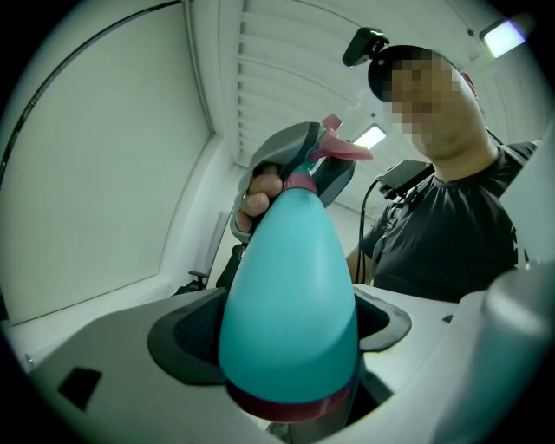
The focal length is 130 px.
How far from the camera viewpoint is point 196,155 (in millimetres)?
1588

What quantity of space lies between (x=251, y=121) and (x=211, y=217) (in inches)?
76.48

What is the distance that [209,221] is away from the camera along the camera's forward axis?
8.215 feet

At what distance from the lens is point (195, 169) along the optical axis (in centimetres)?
165.2

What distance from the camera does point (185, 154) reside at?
1.335 metres

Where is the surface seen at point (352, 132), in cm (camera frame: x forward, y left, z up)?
(149.5, -99.1, 125.8)

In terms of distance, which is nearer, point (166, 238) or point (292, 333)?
point (292, 333)

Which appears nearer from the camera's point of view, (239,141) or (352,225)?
(239,141)

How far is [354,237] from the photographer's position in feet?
10.702

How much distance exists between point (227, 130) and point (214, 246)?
2.176m

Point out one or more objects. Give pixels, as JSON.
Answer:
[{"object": "pink trigger", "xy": [346, 153]}]

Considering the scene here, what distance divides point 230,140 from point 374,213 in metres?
4.019

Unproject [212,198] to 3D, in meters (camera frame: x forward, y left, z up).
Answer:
(2.257, 1.300, 0.443)

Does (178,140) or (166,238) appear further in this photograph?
(166,238)

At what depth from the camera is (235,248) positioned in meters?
1.514

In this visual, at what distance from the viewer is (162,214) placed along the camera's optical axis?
49.93 inches

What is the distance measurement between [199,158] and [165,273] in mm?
1740

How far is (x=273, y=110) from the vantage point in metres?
1.535
